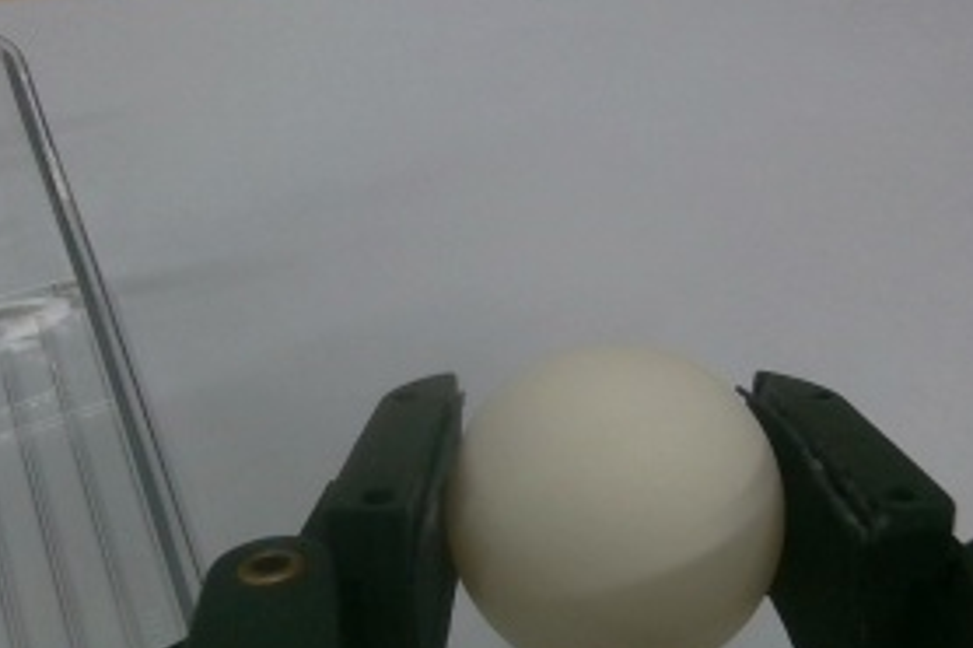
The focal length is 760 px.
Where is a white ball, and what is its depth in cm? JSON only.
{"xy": [617, 495], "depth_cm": 6.7}
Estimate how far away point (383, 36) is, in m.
0.269
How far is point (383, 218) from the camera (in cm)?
22.9
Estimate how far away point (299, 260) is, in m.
0.216
